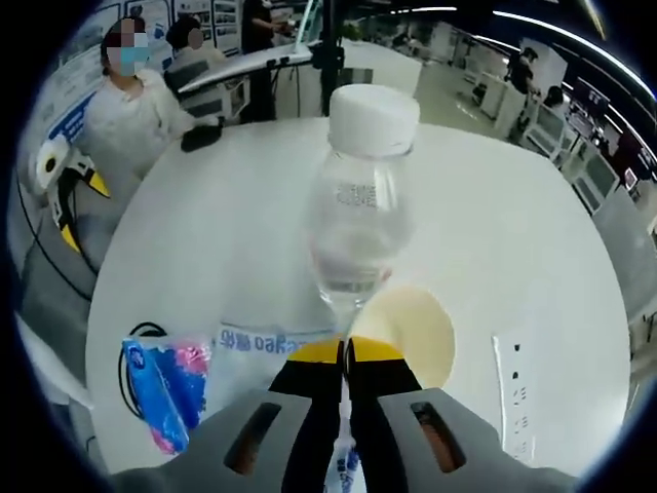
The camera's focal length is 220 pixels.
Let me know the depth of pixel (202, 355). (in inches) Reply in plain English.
Pixel (202, 355) has a depth from the camera of 5.5 inches.
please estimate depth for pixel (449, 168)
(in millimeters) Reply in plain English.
Relative to the camera, pixel (449, 168) sits at a depth of 335 millimeters.
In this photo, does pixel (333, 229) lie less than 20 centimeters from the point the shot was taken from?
Yep.
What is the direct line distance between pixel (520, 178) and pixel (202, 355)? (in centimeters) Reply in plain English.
The direct distance between pixel (520, 178) and pixel (202, 355) works out to 62.6 centimeters.
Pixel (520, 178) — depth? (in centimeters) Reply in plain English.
The distance between the lens and pixel (520, 178) is 35.6 centimeters.
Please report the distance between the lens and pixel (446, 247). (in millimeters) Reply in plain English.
From the lens, pixel (446, 247) is about 242 millimeters away.
